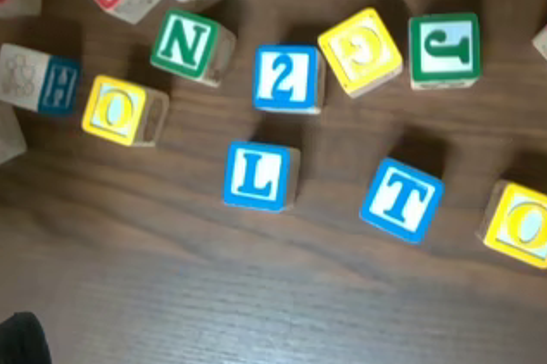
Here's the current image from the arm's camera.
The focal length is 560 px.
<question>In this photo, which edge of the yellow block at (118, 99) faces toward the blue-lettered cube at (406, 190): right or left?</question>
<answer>right</answer>
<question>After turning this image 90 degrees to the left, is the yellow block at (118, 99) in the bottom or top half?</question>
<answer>bottom</answer>
